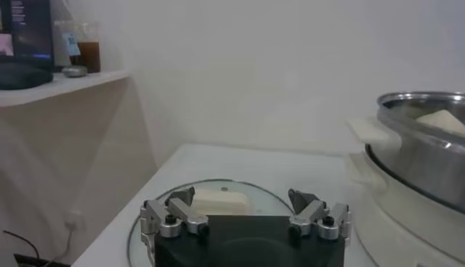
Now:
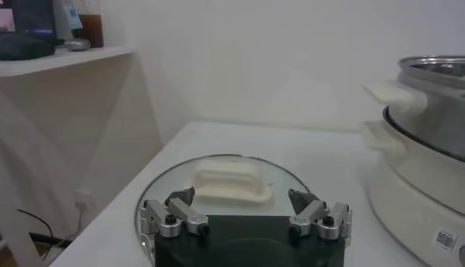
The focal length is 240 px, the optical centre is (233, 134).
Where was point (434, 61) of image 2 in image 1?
[410, 96]
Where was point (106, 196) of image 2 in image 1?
[97, 217]
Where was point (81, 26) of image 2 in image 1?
[78, 53]
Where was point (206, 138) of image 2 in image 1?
[199, 161]
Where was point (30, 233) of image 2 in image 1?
[15, 255]
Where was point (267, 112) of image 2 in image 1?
[259, 136]
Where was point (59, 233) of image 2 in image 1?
[46, 254]
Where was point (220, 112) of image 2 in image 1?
[213, 135]
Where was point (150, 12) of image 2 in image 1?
[147, 40]
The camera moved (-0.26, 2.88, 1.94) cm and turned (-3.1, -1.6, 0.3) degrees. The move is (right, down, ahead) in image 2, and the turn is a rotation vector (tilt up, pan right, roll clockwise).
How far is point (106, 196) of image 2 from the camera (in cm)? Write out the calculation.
In image 1: (97, 217)
Lens distortion: small
Without the rotation = (97, 217) rotated by (3.1, 1.6, -0.3) degrees = (108, 202)
Parallax in y = 202 − 196 = 6 px, too small to triangulate
Estimated depth ≈ 94.2 cm
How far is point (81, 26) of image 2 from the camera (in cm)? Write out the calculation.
In image 1: (78, 53)
Lens distortion: small
Without the rotation = (78, 53) rotated by (3.1, 1.6, -0.3) degrees = (84, 41)
Parallax in y = 41 − 26 = 15 px
Pixels from centre = 41 − 134 = -93 px
Depth = (focal length × move down − pixels from centre × move ahead) ÷ parallax = (240 × 2.88 − (-93) × 1.94) ÷ 15 = (691.2 − (-180.42)) ÷ 15 = 871.62 ÷ 15 = 58.1 cm
